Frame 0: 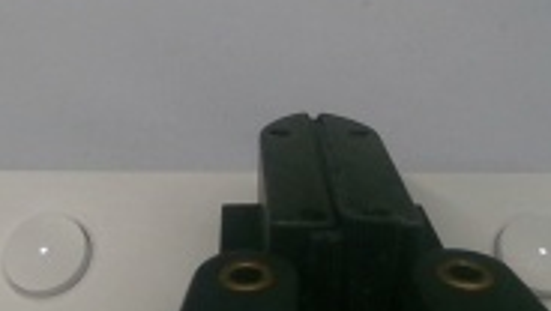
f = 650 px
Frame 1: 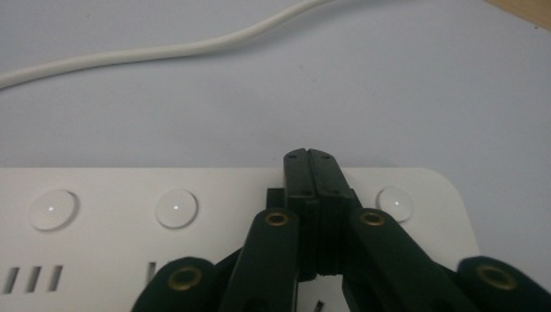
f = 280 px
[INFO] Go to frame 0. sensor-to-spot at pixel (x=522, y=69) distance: 177 millimeters
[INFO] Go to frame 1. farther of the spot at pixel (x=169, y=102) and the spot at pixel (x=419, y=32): the spot at pixel (x=419, y=32)
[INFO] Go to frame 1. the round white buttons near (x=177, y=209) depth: 103 millimeters
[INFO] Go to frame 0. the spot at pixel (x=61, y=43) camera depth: 175 millimeters
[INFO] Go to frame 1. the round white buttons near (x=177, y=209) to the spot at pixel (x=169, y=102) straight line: 80 millimeters
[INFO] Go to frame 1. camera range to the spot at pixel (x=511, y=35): 219 millimeters
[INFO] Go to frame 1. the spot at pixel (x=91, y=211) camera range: 101 millimeters
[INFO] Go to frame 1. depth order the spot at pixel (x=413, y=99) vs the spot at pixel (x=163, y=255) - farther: the spot at pixel (x=413, y=99)
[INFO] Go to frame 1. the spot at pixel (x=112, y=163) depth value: 141 millimeters
